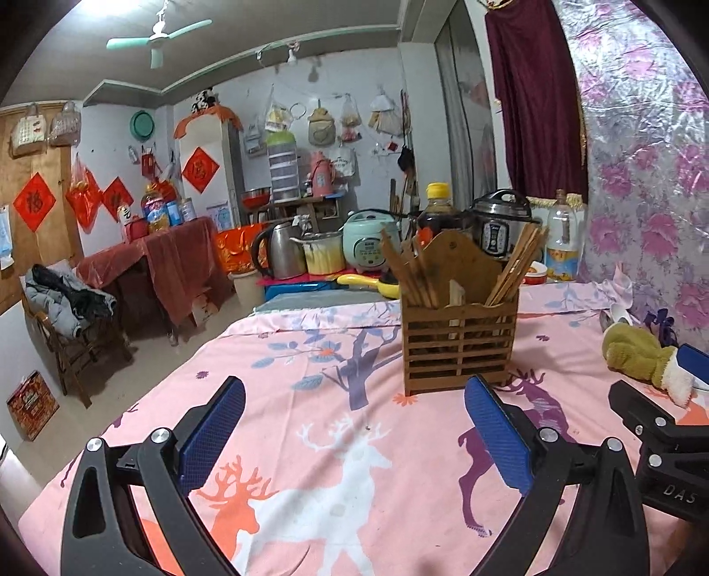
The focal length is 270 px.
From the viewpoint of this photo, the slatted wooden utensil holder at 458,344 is 307mm away.
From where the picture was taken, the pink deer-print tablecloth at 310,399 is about 331mm away.
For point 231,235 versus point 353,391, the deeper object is point 231,235.
